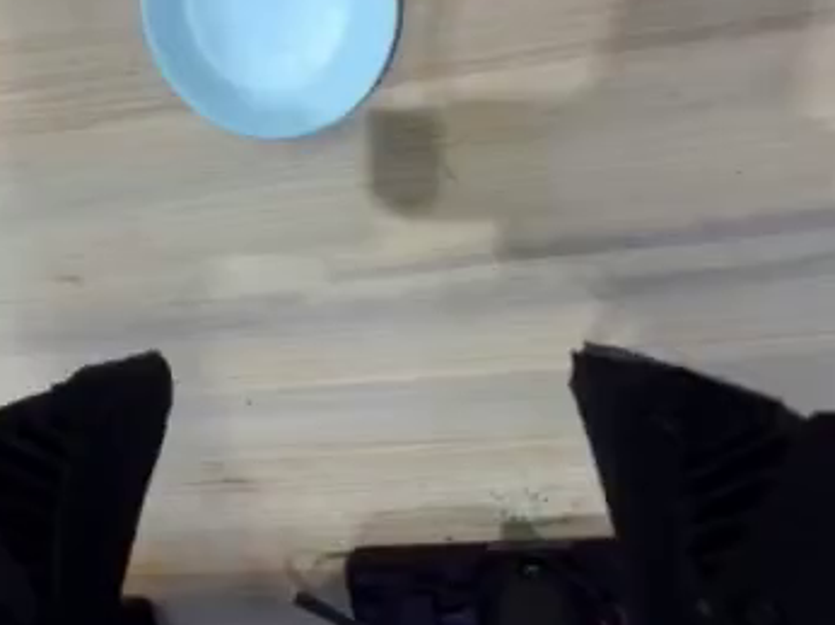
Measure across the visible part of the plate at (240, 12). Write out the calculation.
True size: about 11.4 cm
Opposite edges: (143, 12), (399, 12)
Size in the image = 399 - 143 = 256 px
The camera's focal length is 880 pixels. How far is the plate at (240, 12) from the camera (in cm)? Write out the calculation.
Distance = focal length * true size / size in the image = 880 * 11.4 / 256 = 39.2 cm
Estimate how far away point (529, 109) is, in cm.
38.9
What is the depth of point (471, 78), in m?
0.39
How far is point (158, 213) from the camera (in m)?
0.43
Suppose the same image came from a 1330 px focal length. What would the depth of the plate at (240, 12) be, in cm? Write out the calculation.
Distance = focal length * true size / size in the image = 1330 * 11.4 / 256 = 59.2 cm
